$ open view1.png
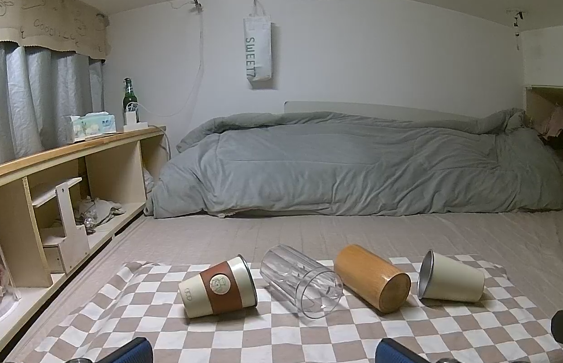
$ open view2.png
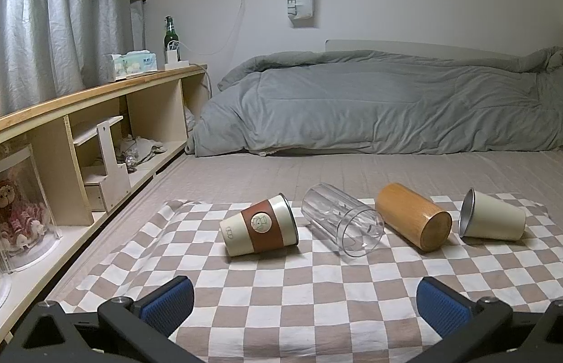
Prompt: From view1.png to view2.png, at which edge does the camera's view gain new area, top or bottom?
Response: bottom

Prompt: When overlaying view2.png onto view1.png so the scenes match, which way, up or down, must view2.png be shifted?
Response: down

